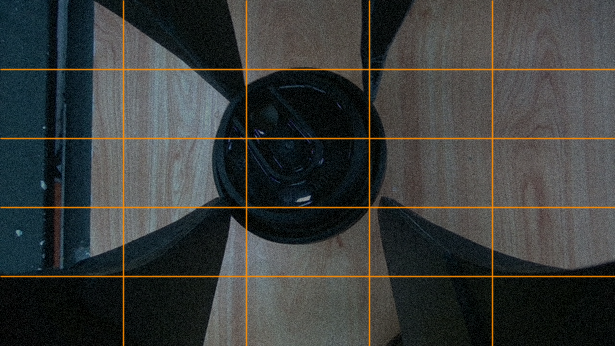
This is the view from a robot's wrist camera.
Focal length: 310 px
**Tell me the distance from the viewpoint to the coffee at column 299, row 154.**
13.7 centimetres

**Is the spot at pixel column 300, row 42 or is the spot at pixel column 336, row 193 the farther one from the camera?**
the spot at pixel column 300, row 42

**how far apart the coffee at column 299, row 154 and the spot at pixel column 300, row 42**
15.5 centimetres

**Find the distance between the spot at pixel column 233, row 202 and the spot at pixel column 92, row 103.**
20.2 centimetres

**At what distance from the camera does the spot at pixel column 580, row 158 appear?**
24.2 centimetres

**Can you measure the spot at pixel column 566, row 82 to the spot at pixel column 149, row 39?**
34.3 centimetres

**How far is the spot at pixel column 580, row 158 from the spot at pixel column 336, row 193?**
23.4 centimetres

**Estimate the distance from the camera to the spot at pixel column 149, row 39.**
26.1 centimetres

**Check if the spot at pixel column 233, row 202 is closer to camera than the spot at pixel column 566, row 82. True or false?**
true

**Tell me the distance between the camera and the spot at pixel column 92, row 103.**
26.1 centimetres

